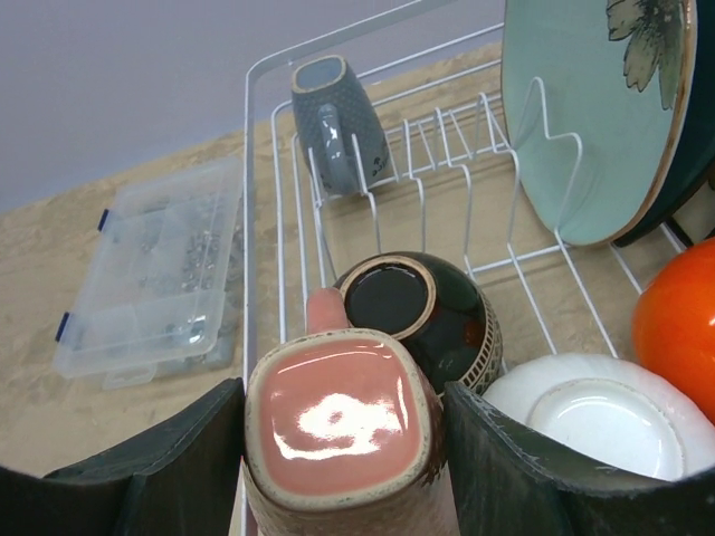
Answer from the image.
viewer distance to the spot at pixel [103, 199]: 56.0 cm.
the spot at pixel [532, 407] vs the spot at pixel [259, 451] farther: The spot at pixel [532, 407].
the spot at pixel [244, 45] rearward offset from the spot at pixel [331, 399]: 37.2 cm.
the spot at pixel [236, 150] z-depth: 53.6 cm.
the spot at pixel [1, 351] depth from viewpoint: 45.7 cm.
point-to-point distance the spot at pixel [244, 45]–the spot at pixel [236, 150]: 10.8 cm.
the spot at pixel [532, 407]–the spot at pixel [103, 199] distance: 53.3 cm.
